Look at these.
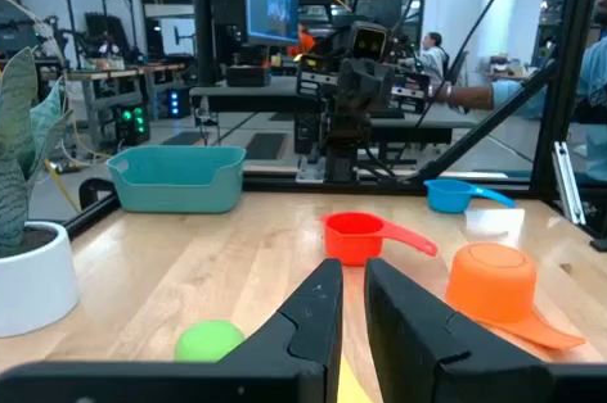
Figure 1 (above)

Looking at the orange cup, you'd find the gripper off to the left in this shot.
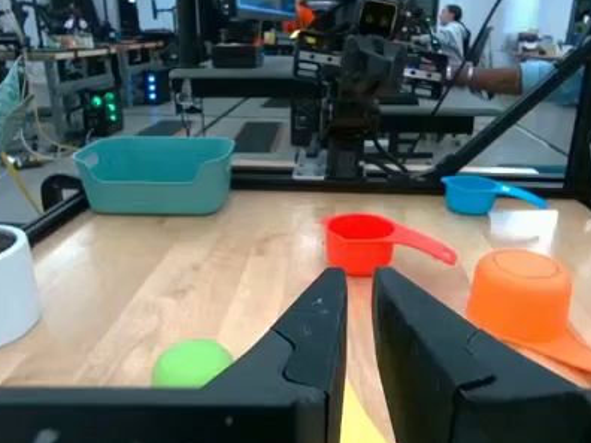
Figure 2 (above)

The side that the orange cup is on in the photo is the right.
